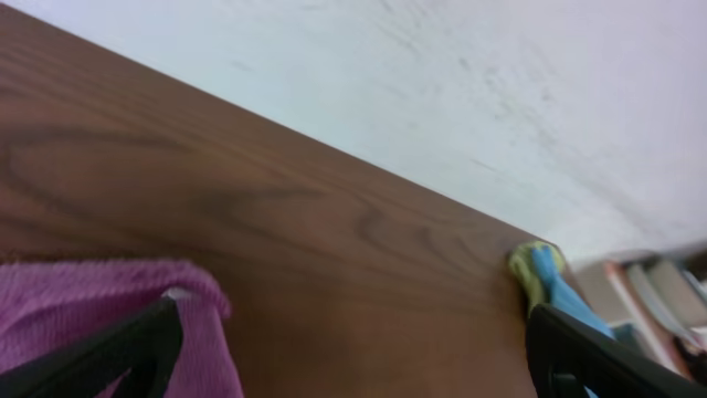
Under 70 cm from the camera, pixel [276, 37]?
yes
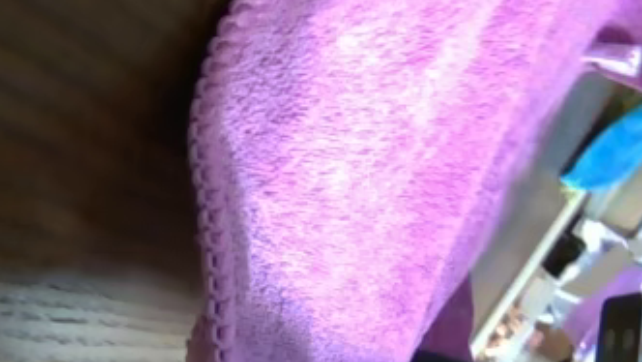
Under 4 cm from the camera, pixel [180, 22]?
no
